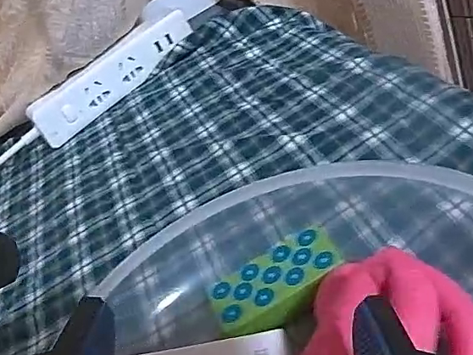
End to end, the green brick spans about 61 millimeters.
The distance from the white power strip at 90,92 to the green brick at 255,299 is 334 millimeters.
